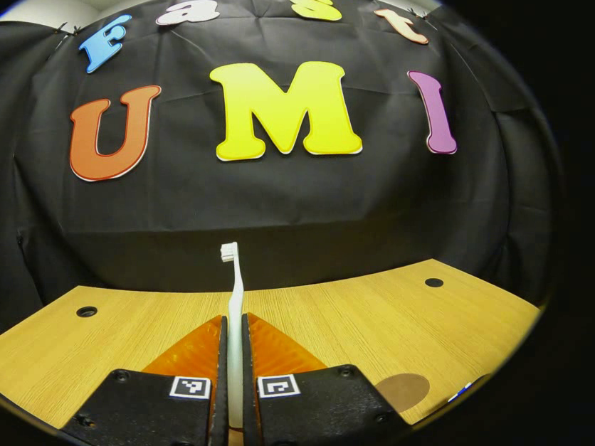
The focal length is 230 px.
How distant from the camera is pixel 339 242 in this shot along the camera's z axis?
1.844 ft

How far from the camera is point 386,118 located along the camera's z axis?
1.844 feet

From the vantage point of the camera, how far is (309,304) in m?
0.476

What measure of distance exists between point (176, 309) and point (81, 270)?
1.197ft

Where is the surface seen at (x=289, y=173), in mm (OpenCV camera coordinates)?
(-16, -129, 519)

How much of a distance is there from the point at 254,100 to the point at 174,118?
0.684 ft

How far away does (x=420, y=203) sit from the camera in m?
0.608

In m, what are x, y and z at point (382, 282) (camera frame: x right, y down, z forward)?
(0.236, 0.173, 0.566)

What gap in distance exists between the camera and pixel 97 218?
403 mm

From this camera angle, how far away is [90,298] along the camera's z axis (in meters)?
0.368

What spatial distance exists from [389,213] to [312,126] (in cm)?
31.9

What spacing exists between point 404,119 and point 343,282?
1.849 feet

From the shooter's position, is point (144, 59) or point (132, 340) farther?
point (144, 59)

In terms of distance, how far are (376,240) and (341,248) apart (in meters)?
0.107

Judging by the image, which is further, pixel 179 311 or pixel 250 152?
pixel 250 152

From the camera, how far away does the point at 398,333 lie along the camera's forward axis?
0.343 meters

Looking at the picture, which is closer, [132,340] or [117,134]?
[132,340]

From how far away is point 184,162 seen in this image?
463 mm

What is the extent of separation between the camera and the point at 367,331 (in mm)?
366

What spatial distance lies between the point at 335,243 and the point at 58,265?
82.8 cm

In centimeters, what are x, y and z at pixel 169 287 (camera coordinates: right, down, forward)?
(-31.1, 18.7, 48.2)
